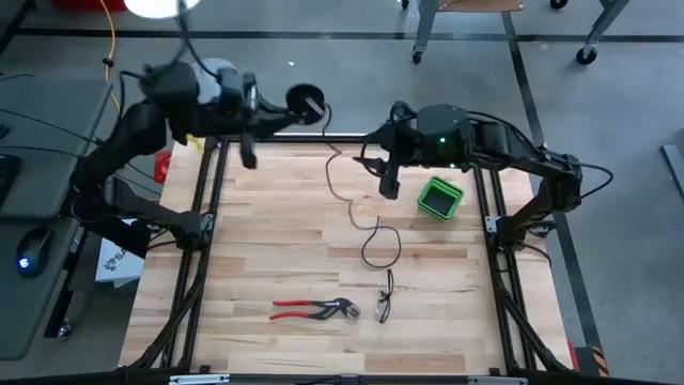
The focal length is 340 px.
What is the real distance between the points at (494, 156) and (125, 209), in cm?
72.3
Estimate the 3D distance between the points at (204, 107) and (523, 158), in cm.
52.7
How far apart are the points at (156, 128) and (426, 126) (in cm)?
41.0
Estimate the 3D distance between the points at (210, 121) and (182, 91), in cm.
7.2
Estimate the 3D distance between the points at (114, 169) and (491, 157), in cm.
64.6
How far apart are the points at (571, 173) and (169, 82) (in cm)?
67.0
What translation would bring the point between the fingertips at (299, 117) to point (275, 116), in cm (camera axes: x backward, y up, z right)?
2.0, -0.3, -3.9
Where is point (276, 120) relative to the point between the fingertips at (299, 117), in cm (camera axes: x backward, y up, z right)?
2.2, -1.0, -3.7
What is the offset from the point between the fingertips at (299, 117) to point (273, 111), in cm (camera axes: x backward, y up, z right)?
1.1, 0.7, -4.4
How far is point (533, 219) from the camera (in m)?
0.799
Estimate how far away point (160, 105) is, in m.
0.507
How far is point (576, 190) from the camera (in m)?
0.633
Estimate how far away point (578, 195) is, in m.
0.637
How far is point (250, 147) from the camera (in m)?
0.514
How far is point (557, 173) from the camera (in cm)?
60.1
